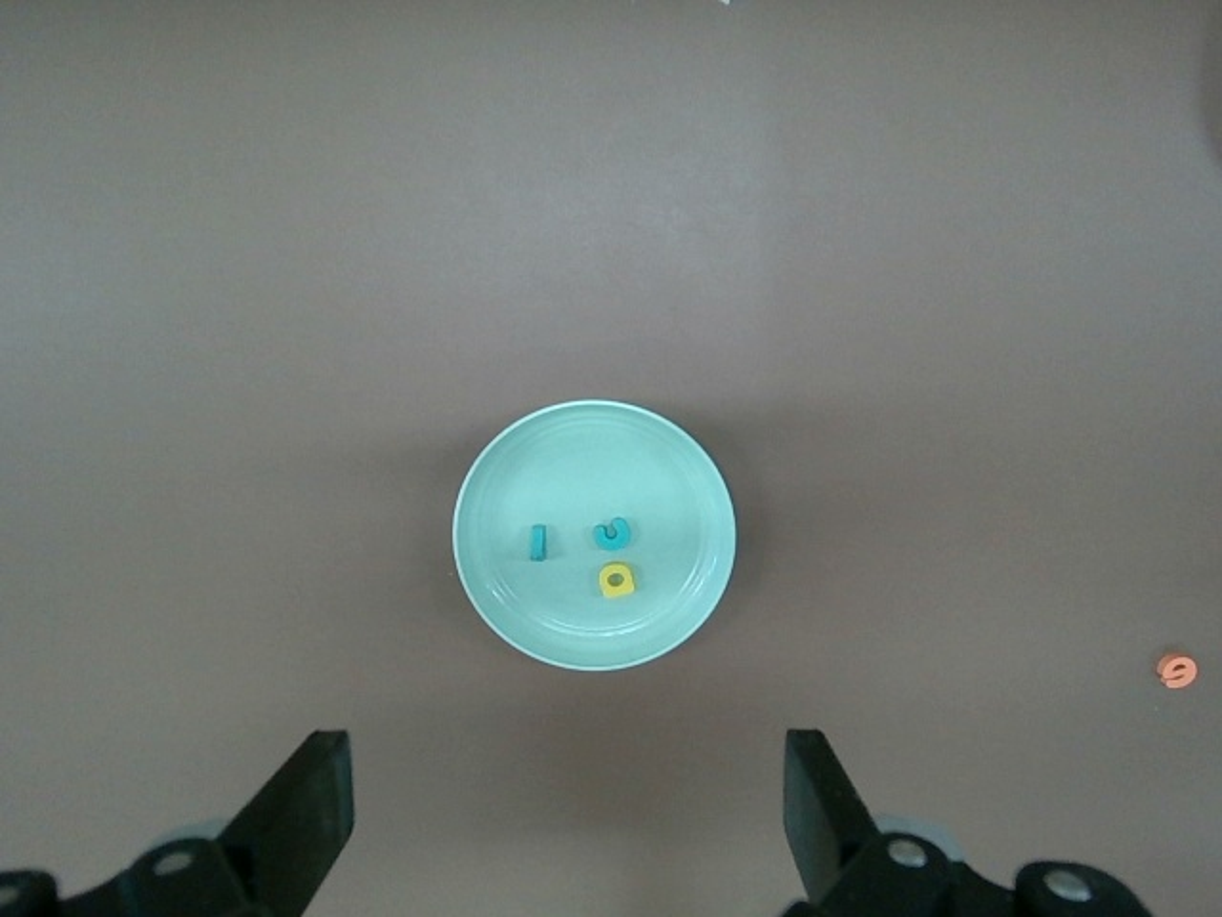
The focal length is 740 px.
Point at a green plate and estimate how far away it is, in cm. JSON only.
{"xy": [579, 467], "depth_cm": 52.7}
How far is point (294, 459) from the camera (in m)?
0.528
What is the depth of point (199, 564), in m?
0.543
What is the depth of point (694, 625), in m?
0.529
